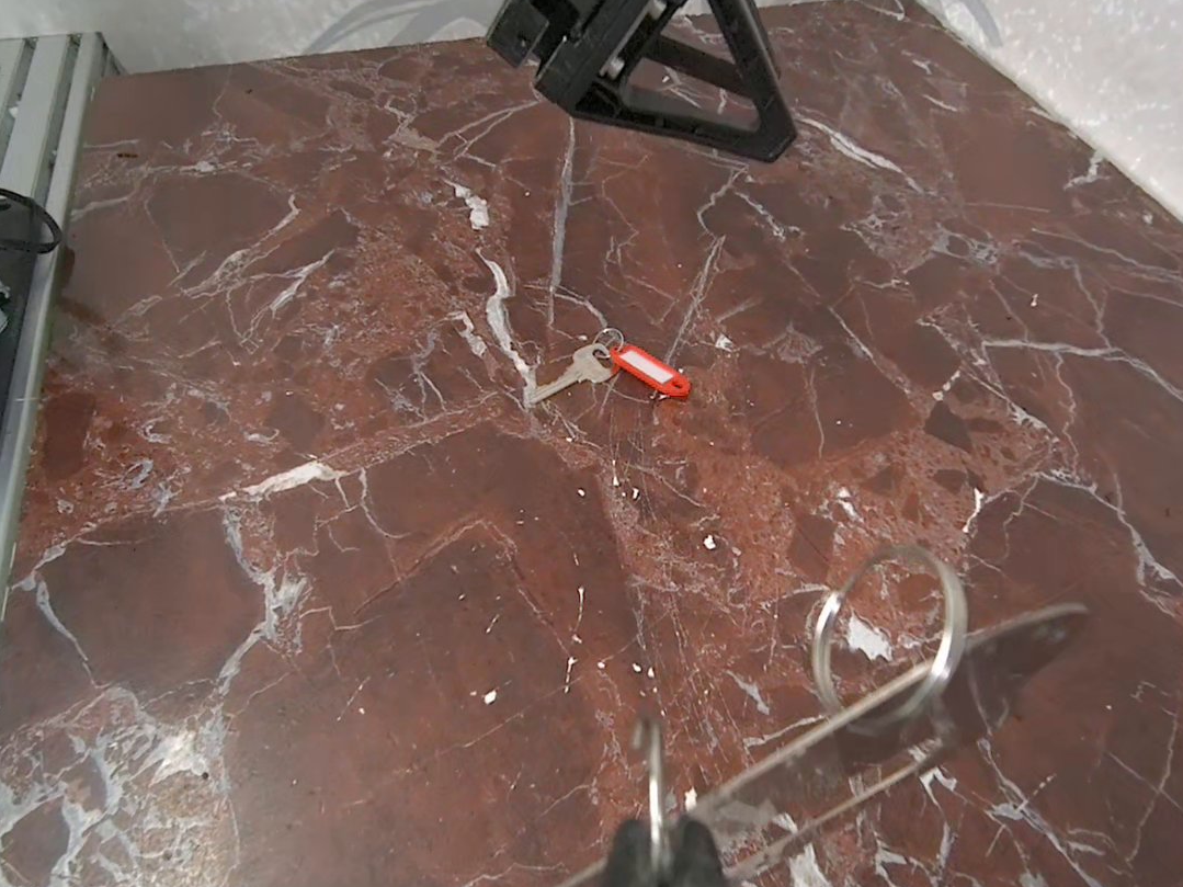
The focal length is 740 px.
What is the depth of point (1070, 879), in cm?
26.7
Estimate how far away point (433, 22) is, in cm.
64.1
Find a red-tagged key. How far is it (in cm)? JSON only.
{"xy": [632, 359], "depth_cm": 39.9}
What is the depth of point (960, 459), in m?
0.380
